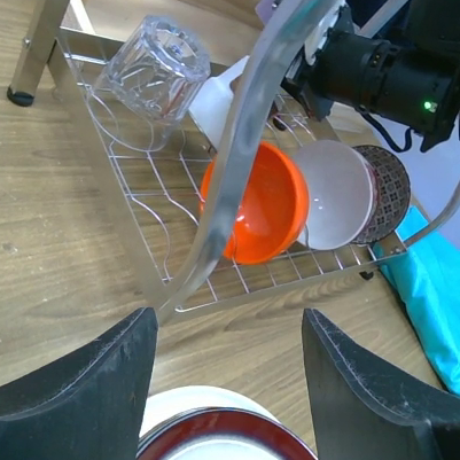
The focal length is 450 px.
For the white bowl at pixel (340, 178) and the cup, the object closer to the fingertips of the gripper is the cup.
In the frame, the orange bowl at pixel (273, 209) relative to the cup is on the right.
Considering only the image's vertical axis, the way the cup lies from the orange bowl at pixel (273, 209) is up.
